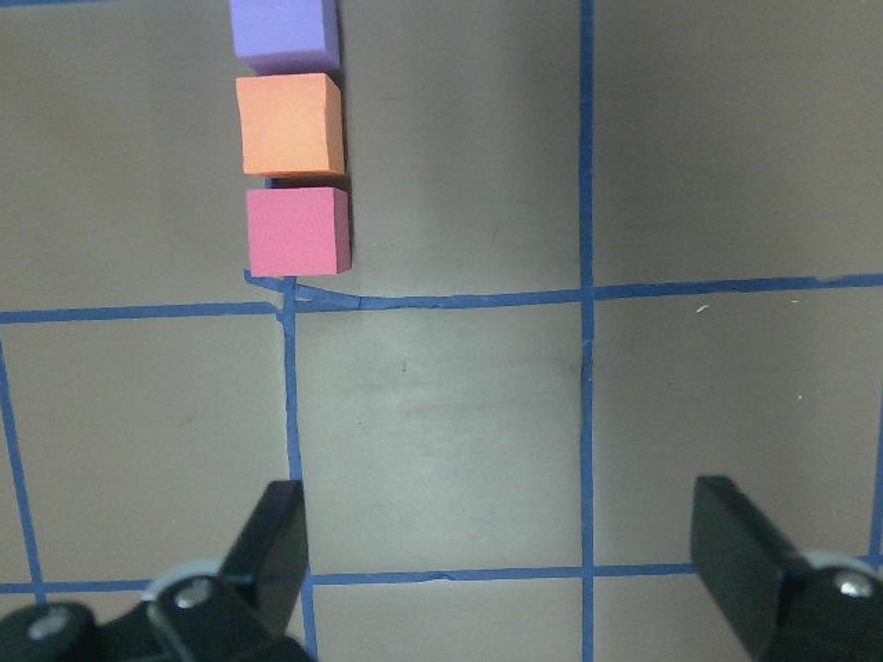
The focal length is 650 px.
With respect to the fingers, the purple block @ (280, 35) is located on the left.
The alignment correction needed for the orange block @ (293, 113) in the gripper's own frame is 123 mm to the left and 122 mm up.
The camera is separated from the purple block @ (280, 35) by 414 mm.
